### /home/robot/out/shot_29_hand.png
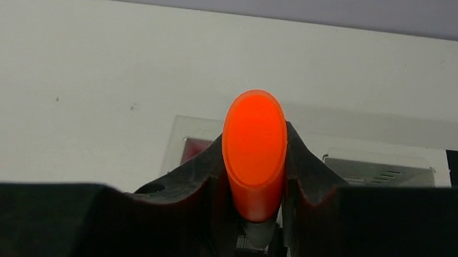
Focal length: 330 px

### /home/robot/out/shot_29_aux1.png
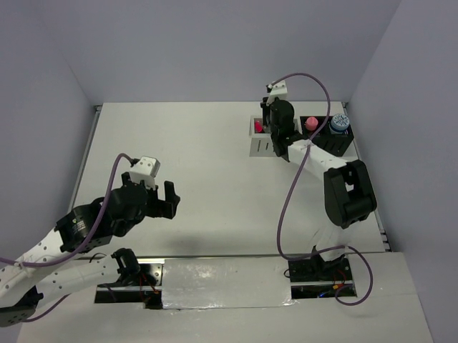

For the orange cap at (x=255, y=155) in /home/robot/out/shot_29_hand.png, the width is 2 cm.
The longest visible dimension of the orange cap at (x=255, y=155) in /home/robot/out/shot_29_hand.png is 4 cm.
